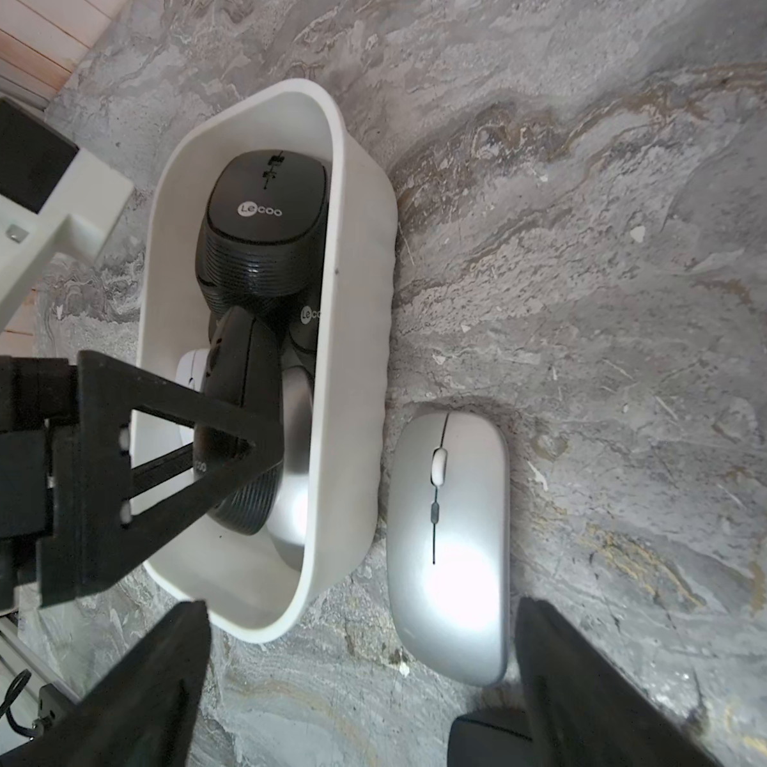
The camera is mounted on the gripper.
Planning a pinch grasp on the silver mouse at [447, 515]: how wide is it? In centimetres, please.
5.5 cm
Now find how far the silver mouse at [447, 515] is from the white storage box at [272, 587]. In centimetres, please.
11.0 cm
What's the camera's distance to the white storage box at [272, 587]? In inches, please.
9.1 in
